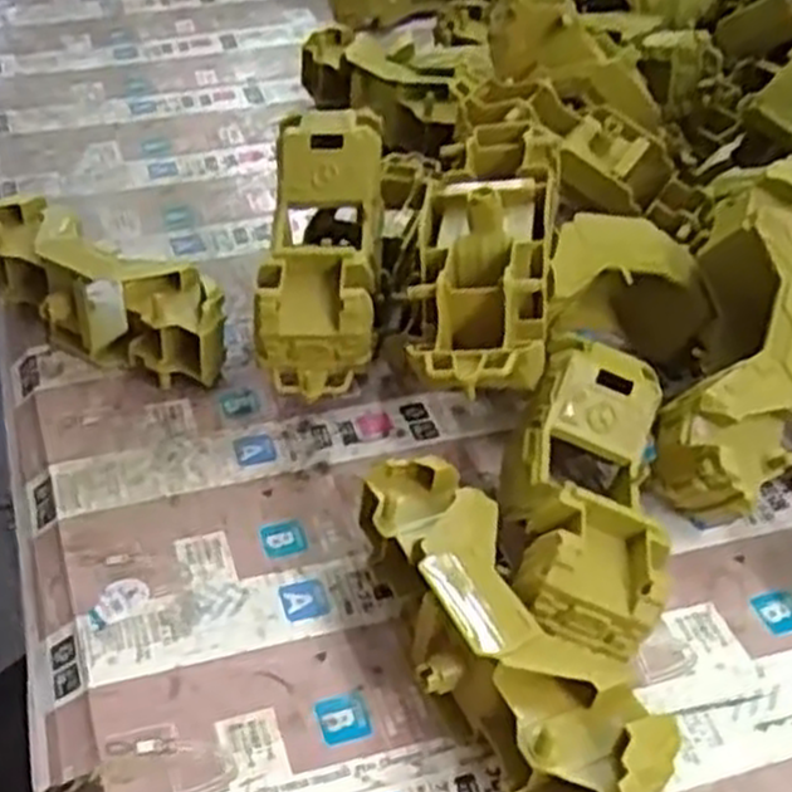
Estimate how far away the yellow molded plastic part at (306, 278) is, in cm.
48.7
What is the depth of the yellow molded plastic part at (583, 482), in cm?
41.5
